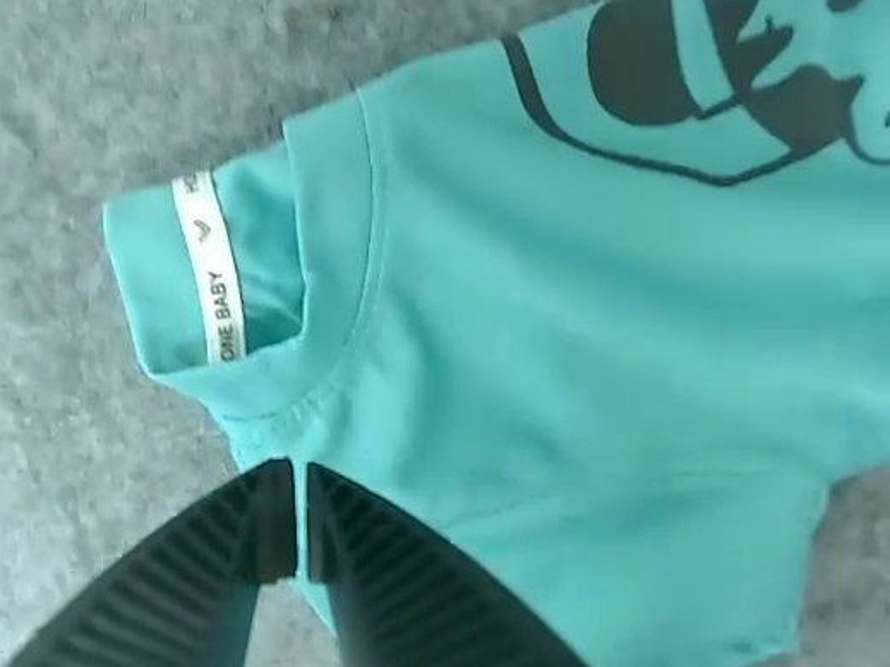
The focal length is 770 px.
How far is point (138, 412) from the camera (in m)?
0.23
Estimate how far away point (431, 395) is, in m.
0.21
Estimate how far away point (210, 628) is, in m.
0.09
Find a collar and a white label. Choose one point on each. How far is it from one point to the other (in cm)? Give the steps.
Collar: at (309, 283), depth ≈ 19.5 cm
White label: at (208, 268), depth ≈ 19.3 cm
Offset across the image ≈ 2.5 cm
Depth offset = 19.5 − 19.3 = 0.2 cm
Straight-line distance = √(offset across the image² + depth offset²) = √(2.5² + 0.2²) = 2.5 cm
